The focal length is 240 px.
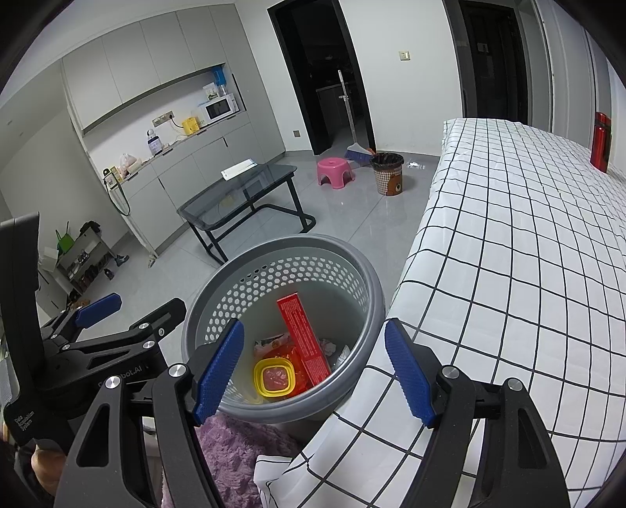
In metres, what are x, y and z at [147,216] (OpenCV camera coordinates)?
(-1.583, -0.478, 1.841)

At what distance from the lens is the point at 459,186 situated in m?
0.311

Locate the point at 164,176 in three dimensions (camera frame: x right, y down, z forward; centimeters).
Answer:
(-143.4, -85.9, 185.1)

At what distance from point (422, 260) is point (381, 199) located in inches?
62.76

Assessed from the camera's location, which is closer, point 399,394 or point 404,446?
point 404,446

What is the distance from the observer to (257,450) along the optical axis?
211 mm

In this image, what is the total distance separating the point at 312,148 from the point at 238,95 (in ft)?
3.721

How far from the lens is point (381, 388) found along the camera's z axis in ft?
0.516

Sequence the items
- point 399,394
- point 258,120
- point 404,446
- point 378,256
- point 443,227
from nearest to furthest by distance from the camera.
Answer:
point 404,446
point 399,394
point 443,227
point 378,256
point 258,120

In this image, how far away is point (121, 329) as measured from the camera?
4.717 feet

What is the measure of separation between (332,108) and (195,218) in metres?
2.489

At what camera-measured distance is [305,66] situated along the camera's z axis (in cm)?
205.8

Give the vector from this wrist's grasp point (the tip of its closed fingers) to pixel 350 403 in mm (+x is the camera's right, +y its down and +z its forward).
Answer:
(25, 64, 26)

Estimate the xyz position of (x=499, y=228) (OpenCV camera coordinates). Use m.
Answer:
(0.230, -0.047, 0.231)

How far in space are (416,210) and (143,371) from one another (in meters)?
1.683

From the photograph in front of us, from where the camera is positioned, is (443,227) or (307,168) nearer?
(443,227)

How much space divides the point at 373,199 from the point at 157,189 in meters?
1.952

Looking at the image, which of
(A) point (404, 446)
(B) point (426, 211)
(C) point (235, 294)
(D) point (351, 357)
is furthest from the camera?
(C) point (235, 294)

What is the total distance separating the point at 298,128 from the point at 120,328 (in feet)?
9.358

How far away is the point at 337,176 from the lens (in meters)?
1.907

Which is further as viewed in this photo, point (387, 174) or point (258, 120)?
point (258, 120)

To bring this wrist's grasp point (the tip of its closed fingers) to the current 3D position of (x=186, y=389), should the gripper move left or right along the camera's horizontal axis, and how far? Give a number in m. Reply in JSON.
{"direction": "left", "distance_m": 0.046}

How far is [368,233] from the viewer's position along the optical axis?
147.6cm

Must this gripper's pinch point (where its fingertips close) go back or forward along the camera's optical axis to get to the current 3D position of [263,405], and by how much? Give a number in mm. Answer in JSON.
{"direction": "forward", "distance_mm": 59}

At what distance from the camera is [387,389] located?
15.5 cm

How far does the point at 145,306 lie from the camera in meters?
1.559

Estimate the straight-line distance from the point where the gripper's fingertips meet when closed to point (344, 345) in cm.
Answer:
33.6
